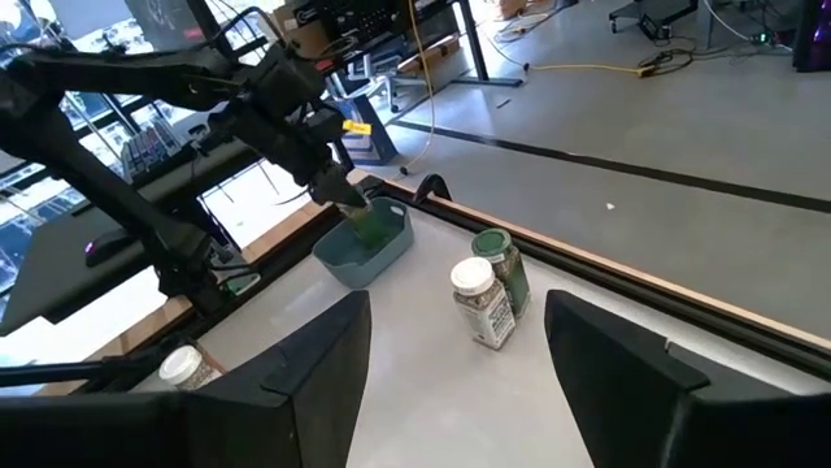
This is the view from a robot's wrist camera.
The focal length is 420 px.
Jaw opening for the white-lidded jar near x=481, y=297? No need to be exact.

I'd estimate 53 mm.

